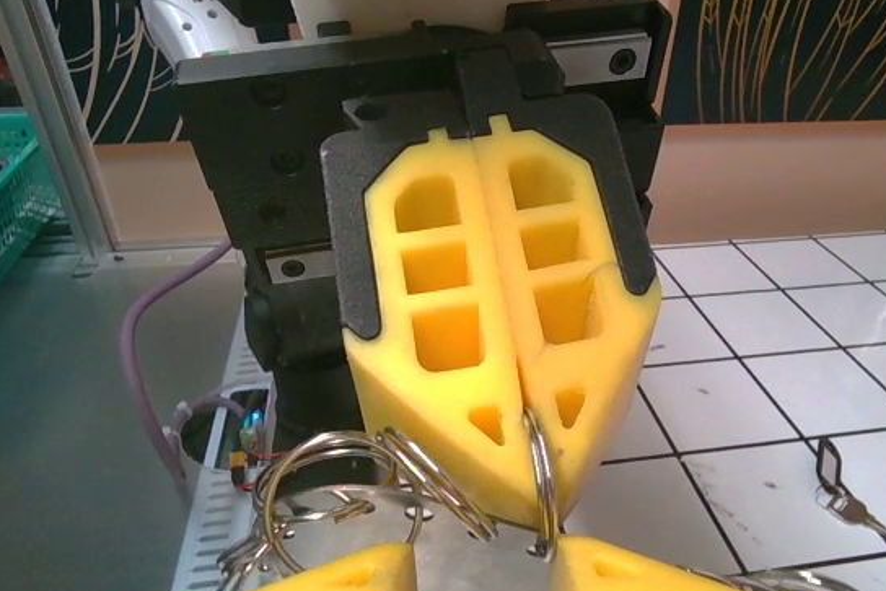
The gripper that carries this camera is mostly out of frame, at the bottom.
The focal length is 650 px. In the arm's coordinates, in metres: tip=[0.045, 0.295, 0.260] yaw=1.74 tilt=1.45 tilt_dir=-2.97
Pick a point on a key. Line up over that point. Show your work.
Key: at (844, 503)
Where the gripper would land: below the image
Error right in the image ≈ 0.250 m
Error up in the image ≈ 0.233 m
Image right, in the arm's axes = (cos(yaw), sin(yaw)) = (cos(1.74), sin(1.74)) = (-0.168, 0.986)
Image up, in the arm's axes = (-sin(yaw), cos(yaw)) = (-0.986, -0.168)
Move = error right × image right + error up × image up = 0.250 × (-0.168, 0.986) + 0.233 × (-0.986, -0.168) = (-0.272, 0.207) m
Target = tip + move = (0.045, 0.295) + (-0.272, 0.207) = (-0.227, 0.502) m
Distance to move = √((-0.272)² + 0.207²) = 0.342 m
Already lined up (within 0.02 m)? 0.342 ≥ 0.02, so no
